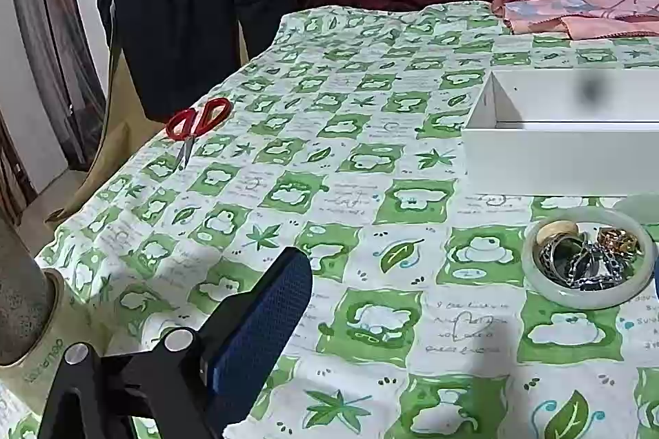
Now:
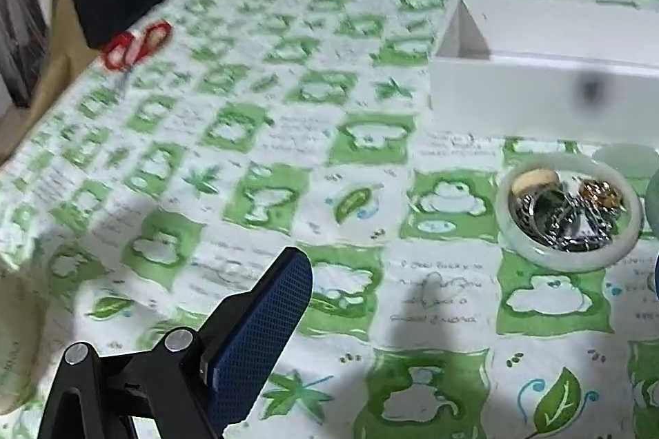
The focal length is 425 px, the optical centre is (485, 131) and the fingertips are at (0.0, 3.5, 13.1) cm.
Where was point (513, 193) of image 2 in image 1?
[537, 242]
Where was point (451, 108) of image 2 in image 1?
[484, 172]
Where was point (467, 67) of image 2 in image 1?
[497, 135]
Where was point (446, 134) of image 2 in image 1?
[482, 195]
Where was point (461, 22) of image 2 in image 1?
[495, 96]
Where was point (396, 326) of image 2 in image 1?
[430, 355]
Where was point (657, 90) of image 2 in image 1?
out of view
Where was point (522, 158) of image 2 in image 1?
[547, 214]
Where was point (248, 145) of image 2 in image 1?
[305, 208]
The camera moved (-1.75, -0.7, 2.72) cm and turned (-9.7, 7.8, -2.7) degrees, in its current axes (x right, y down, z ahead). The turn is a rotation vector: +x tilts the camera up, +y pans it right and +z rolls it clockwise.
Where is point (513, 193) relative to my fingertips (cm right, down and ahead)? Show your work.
Match in image 1: (537, 242)
Lens distortion: small
Corrected for the turn = (537, 242) rotated by (9.7, -7.8, 2.7) degrees = (475, 168)
Parallax in x = 475 - 513 = -38 px
Pixels from centre = 475 - 485 = -10 px
Depth = (focal length × move right - pixels from centre × move ahead) / parallax = (425 × (-1.75) - (-10) × 2.72) / (-38) = (-743.75 - (-27.2)) / (-38) = -716.55 / (-38) = 18.9 cm
Right of the camera = (x - centre x) × depth / focal length = (513 - 485) × 18.9 / 425 = 1.2 cm
Down from the camera = (y - centre y) × depth / focal length = (193 - 131) × 18.9 / 425 = 2.8 cm
Offset = (right, down, depth) - fingertips = (1.2, 2.8, 18.9) - (0.0, 3.5, 13.1) = (1.2, -0.7, 5.8) cm
Is that point where the fingertips would close? no
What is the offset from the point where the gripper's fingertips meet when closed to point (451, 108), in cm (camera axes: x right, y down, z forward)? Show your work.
Match in image 1: (484, 172)
Lens distortion: small
Corrected for the turn = (484, 172) rotated by (9.7, -7.8, 2.7) degrees = (425, 98)
Parallax in x = 425 - 451 = -26 px
Pixels from centre = 425 - 485 = -60 px
Depth = (focal length × move right - pixels from centre × move ahead) / parallax = (425 × (-1.75) - (-60) × 2.72) / (-26) = (-743.75 - (-163.2)) / (-26) = -580.55 / (-26) = 22.3 cm
Right of the camera = (x - centre x) × depth / focal length = (451 - 485) × 22.3 / 425 = -1.8 cm
Down from the camera = (y - centre y) × depth / focal length = (108 - 131) × 22.3 / 425 = -1.2 cm
Offset = (right, down, depth) - fingertips = (-1.8, -1.2, 22.3) - (0.0, 3.5, 13.1) = (-1.8, -4.7, 9.2) cm
Is that point where the fingertips would close? no
